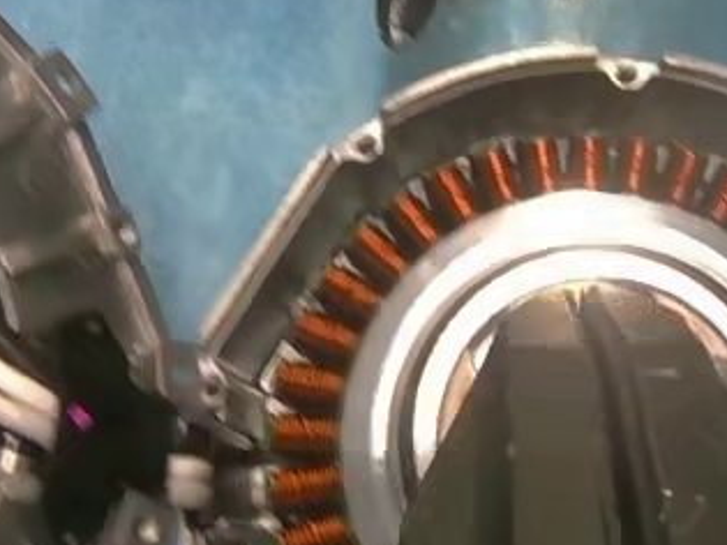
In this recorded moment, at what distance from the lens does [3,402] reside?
0.09 meters

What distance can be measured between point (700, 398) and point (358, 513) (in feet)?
0.15

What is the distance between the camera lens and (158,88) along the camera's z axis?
15.4 centimetres

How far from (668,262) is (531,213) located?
17 mm

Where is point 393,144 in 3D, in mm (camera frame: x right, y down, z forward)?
(4, -16, 111)

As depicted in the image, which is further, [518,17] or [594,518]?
[518,17]

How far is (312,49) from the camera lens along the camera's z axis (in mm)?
153

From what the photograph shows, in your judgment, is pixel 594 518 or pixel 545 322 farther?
pixel 545 322

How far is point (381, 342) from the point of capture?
106 mm

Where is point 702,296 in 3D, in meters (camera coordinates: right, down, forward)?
(0.040, 0.003, 0.103)

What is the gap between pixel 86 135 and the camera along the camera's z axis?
101 millimetres

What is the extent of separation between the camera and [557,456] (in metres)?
0.07

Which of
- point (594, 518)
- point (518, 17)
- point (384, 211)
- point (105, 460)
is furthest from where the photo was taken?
point (518, 17)

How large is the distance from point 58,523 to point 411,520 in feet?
0.12

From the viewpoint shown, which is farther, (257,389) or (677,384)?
(257,389)

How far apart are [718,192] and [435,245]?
3.6 centimetres

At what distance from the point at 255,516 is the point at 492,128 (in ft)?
0.18

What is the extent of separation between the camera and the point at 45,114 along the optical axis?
0.317ft

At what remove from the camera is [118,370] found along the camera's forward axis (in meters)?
0.09

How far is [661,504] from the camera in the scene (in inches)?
2.40

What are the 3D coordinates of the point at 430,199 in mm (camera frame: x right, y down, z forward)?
(9, -9, 112)

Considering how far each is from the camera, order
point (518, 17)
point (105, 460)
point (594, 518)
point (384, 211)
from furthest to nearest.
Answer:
point (518, 17), point (384, 211), point (105, 460), point (594, 518)

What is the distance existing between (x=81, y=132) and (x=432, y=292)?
4.3 cm
